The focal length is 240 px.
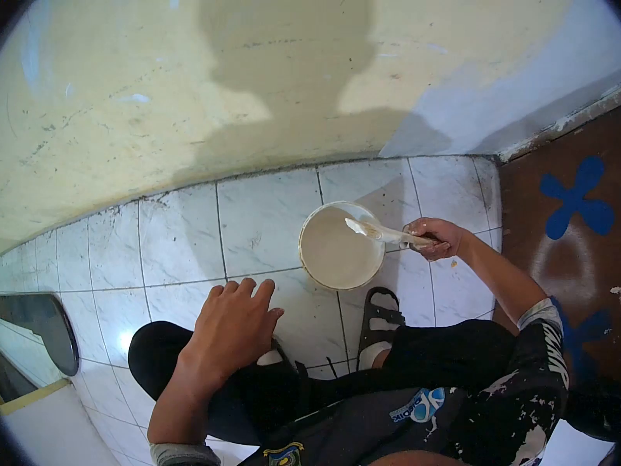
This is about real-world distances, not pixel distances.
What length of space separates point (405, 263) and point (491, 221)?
41.4cm

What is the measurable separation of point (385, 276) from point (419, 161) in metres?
0.398

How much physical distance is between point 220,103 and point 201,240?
1.400 ft

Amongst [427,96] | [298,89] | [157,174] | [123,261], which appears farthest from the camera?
[123,261]

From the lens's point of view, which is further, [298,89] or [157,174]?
[157,174]

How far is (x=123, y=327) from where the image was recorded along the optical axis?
0.592 meters

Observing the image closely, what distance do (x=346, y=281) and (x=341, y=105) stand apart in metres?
0.427

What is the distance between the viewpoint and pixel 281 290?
0.641 metres

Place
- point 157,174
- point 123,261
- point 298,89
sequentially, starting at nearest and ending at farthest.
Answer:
point 298,89 < point 157,174 < point 123,261

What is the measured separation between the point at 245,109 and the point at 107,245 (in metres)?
0.742

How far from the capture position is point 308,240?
2.094 ft

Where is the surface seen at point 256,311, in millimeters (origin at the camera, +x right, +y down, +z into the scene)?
(-64, 91, 262)

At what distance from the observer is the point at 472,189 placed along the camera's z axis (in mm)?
714

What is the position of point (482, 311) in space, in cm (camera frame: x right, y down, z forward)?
(60.1, 27.9, 64.8)

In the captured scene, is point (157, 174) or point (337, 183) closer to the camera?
point (157, 174)

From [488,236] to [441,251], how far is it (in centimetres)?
52.6

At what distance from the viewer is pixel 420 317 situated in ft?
2.171

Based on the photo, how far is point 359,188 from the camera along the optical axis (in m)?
0.680

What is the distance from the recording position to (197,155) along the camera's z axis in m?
0.500

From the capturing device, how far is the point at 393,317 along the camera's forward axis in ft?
1.981

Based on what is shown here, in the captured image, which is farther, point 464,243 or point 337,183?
point 337,183

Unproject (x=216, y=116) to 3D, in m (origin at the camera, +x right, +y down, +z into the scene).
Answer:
(-0.168, -0.204, 0.362)

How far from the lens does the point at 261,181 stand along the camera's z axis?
0.668m
